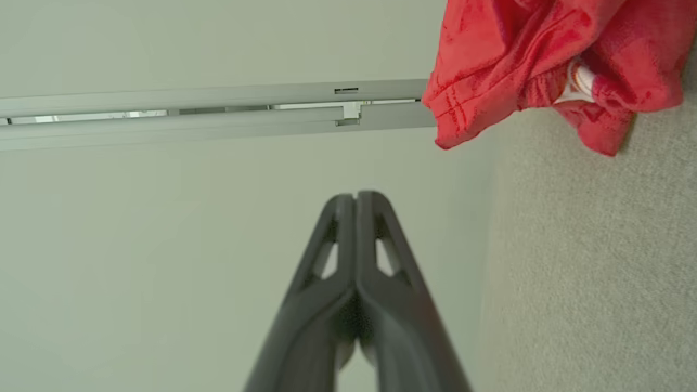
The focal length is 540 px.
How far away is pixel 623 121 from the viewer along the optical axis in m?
0.206

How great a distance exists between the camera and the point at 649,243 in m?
0.203

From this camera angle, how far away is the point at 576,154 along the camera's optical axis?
25.1 cm

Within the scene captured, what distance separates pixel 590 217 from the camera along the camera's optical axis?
0.245 meters

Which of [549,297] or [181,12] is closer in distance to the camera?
[549,297]

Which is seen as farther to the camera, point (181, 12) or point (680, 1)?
point (181, 12)

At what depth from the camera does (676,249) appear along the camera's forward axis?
18.9 cm

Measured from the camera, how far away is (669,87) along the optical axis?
171 millimetres

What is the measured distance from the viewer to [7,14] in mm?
516

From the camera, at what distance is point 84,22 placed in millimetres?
522

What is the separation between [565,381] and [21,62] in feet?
1.856

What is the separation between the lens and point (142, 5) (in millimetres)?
522

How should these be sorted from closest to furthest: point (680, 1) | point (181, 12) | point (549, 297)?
point (680, 1)
point (549, 297)
point (181, 12)

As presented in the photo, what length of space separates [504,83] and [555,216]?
10.2 cm

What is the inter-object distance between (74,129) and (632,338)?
546 millimetres

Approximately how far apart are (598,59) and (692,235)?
0.224 feet

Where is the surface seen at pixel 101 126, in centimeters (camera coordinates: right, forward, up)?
(-26.4, 56.3, 7.5)

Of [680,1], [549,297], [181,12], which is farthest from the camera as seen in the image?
[181,12]

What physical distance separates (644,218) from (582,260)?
5.6 centimetres

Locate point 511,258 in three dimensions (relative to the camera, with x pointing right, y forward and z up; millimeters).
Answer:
(109, 365, -42)

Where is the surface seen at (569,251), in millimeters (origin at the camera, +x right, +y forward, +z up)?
(110, 270, -28)

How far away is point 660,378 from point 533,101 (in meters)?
0.115
